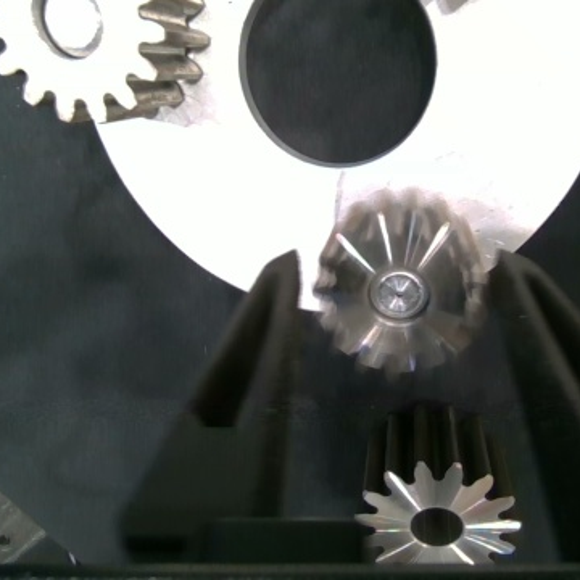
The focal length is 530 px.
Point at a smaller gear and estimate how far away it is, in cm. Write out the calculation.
Position in the image: (400, 282)
Opposite edges: (378, 196), (420, 367)
Apparent size = sqrt((420 - 378)^2 + (367 - 196)^2) = 176 px
Real size ≈ 4.1 cm
Depth = focal length * real size / apparent size = 530 * 4.1 / 176 = 12.3 cm
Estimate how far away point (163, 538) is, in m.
0.062
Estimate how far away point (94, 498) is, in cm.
20.7
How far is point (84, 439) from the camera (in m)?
0.195
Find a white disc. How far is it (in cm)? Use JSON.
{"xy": [242, 202], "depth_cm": 14.8}
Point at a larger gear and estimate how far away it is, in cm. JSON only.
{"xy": [110, 78], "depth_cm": 11.6}
